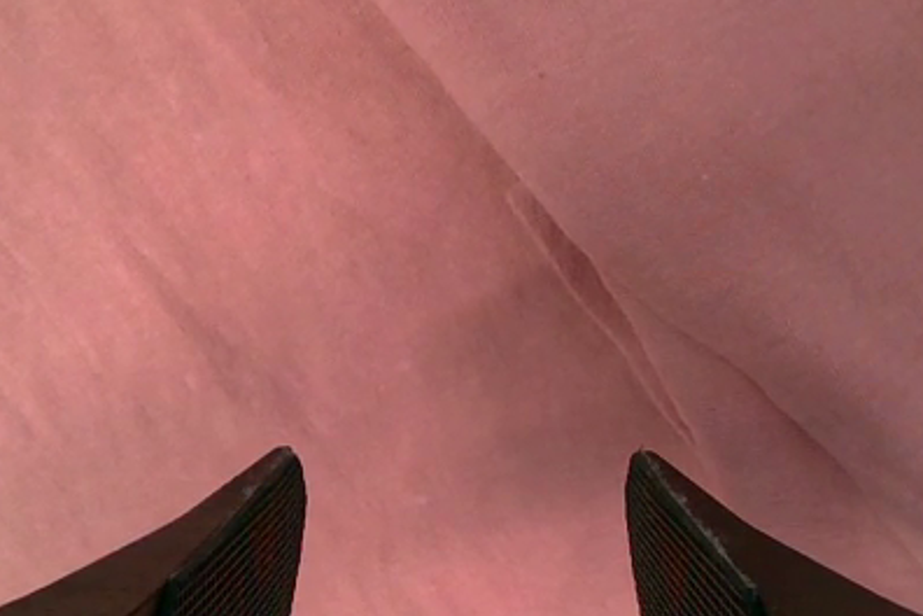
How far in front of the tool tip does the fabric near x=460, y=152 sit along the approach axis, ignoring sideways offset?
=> 6 centimeters
